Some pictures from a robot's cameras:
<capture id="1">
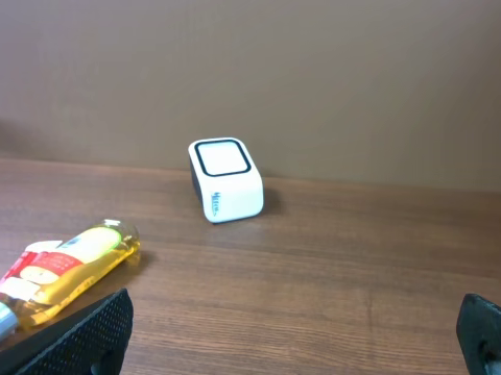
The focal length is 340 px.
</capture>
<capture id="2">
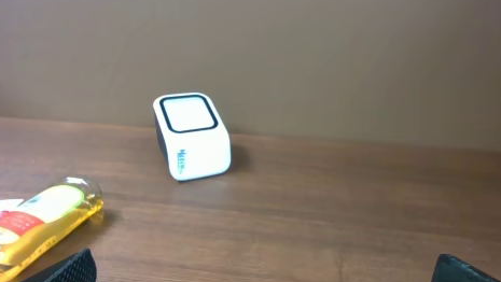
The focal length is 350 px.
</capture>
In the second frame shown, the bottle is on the left.
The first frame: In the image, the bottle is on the left.
